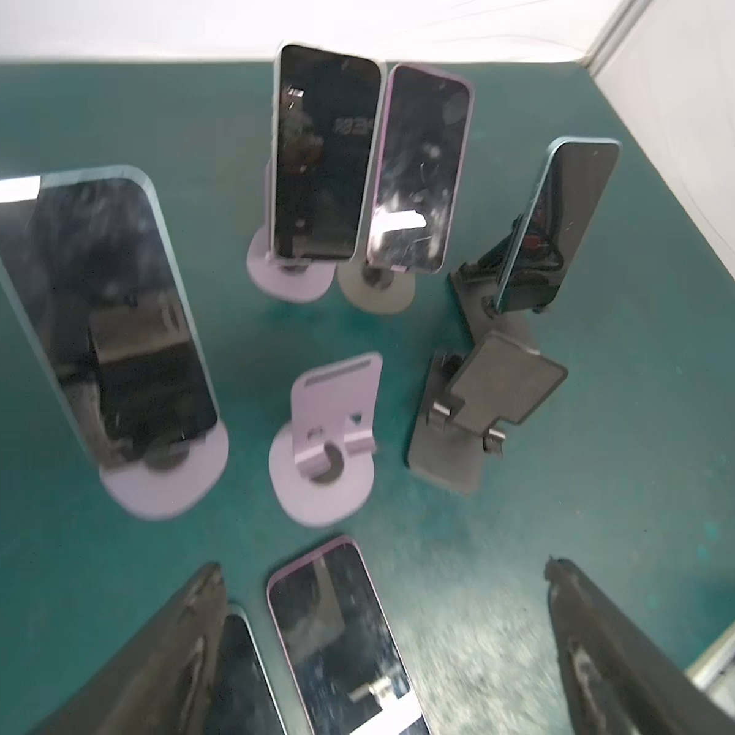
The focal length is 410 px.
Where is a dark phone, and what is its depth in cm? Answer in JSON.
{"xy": [325, 85], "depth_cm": 26.9}
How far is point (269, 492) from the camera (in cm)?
32.0
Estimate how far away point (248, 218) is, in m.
0.407
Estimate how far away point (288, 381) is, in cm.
35.7
